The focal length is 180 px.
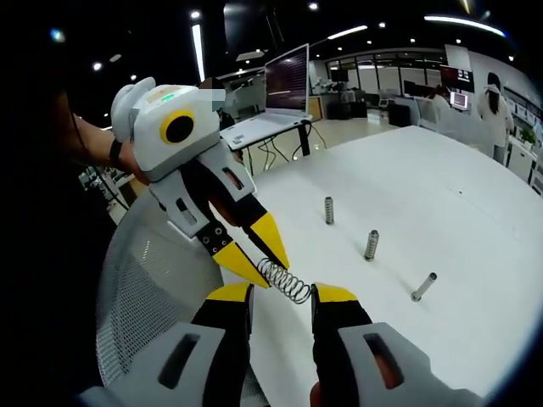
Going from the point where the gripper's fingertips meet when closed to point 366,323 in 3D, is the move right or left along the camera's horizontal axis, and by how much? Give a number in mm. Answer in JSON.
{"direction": "right", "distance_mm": 35}

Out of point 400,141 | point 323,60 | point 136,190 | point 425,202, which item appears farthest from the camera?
point 323,60

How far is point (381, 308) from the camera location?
18.3 centimetres

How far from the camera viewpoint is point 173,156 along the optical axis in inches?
4.73

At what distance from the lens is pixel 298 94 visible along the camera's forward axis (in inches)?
18.95

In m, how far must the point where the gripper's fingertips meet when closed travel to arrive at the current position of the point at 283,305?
0.127

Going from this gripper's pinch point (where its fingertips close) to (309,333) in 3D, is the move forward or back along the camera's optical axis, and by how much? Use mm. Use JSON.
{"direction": "forward", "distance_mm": 59}

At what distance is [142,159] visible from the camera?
10.0cm

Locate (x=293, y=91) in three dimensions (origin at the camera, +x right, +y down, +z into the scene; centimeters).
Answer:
(5.3, -37.9, 49.8)

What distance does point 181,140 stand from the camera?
0.111m

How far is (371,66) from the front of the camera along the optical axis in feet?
11.924

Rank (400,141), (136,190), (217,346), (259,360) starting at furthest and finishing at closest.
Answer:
(136,190)
(400,141)
(259,360)
(217,346)

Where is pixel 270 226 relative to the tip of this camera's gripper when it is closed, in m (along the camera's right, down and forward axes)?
(-0.010, -0.046, 0.017)

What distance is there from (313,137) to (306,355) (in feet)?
11.706

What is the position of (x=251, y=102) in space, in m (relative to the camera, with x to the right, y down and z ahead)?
(-0.854, -3.427, 5.106)

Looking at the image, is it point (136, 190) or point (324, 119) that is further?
point (324, 119)

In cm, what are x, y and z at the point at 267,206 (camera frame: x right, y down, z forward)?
(-2.4, -0.2, 43.1)

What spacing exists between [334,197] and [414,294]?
0.273 metres

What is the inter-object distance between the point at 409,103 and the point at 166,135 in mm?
4883

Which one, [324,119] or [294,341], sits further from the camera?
[324,119]

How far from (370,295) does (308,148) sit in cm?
67.7

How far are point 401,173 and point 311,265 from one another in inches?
15.12

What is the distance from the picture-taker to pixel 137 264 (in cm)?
20.5

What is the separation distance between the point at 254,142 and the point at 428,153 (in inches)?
25.03

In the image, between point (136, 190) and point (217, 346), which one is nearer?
point (217, 346)

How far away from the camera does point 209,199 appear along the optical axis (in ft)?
0.558

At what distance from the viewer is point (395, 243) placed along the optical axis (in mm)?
257
